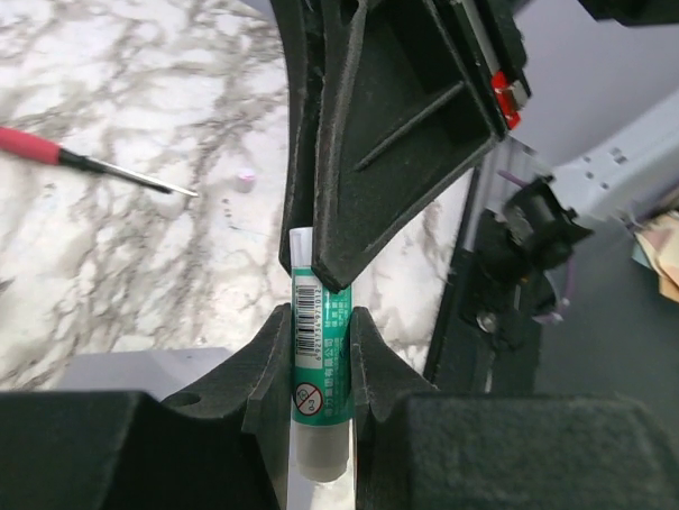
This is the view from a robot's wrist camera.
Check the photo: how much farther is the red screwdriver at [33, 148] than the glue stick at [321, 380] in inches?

13.3

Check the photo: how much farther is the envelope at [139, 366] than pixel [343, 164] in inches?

9.2

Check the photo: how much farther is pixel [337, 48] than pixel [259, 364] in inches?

1.6

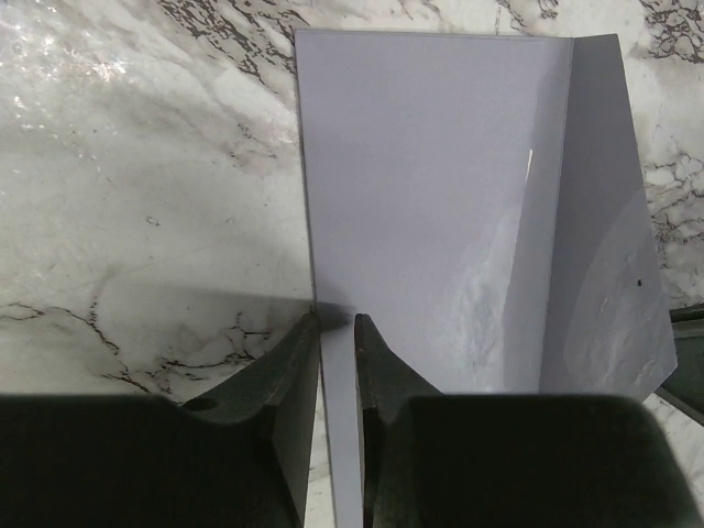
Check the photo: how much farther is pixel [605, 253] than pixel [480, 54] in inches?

1.0

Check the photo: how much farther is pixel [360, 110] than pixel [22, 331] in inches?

0.9

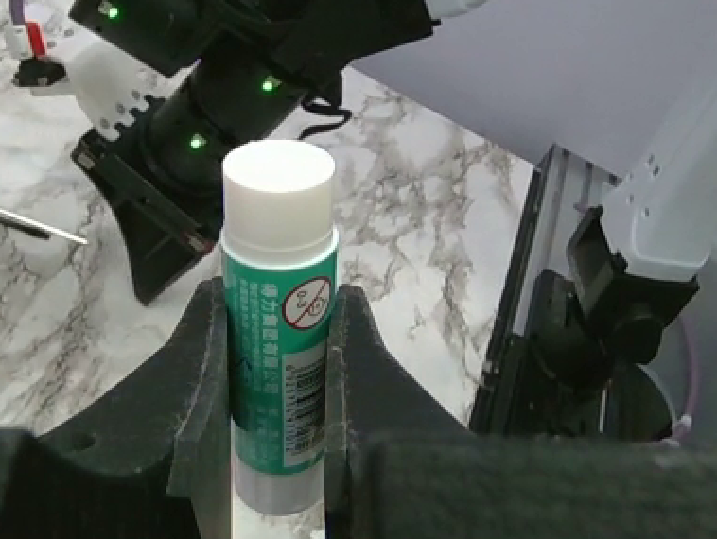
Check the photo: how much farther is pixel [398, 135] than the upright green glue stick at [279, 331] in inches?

24.8

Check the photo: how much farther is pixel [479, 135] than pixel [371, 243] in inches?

8.6

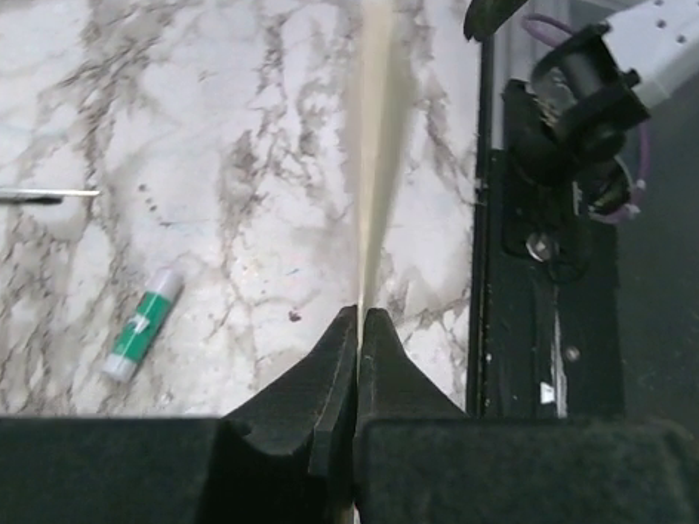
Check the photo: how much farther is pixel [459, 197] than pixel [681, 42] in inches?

5.5

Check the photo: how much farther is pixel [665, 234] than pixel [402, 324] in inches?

3.4

